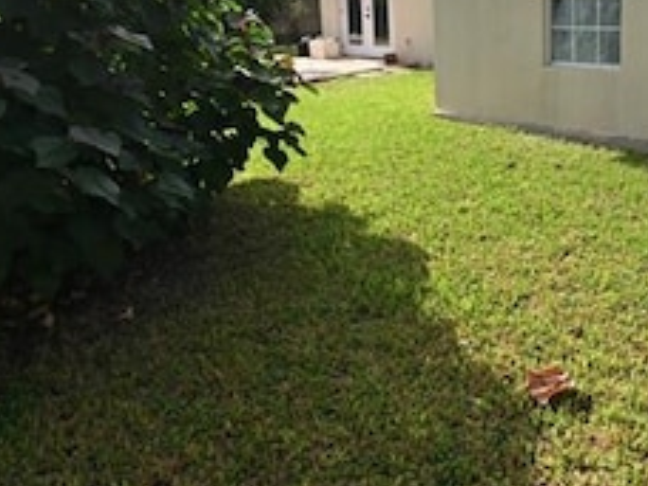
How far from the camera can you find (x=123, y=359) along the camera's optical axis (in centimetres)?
381

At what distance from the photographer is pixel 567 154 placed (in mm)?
6748

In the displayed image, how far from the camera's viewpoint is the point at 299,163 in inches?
282

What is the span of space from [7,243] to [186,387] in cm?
97

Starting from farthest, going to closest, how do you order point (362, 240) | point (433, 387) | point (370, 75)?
1. point (370, 75)
2. point (362, 240)
3. point (433, 387)

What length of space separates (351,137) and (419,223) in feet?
10.3

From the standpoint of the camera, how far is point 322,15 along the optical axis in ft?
62.1

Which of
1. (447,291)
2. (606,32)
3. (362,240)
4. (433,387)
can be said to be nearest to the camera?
(433,387)

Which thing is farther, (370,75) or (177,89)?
(370,75)

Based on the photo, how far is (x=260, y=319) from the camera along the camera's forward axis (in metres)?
4.03

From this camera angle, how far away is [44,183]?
306cm

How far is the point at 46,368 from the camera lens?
3790 millimetres

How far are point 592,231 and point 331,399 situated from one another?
8.14 feet

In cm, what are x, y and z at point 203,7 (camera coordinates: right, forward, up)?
(-68, 420, 140)

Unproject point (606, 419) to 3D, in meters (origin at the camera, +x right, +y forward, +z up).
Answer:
(1.17, 2.90, -0.70)

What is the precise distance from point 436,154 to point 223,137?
3.01 metres

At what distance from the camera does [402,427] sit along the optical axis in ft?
9.96

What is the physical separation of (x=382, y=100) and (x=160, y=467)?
27.8 feet

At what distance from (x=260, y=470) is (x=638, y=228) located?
3176mm

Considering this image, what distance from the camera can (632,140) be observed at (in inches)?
276

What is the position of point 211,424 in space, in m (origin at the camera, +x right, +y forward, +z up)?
(-0.41, 3.22, -0.70)

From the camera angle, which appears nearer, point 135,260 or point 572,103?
point 135,260

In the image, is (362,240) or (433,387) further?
(362,240)
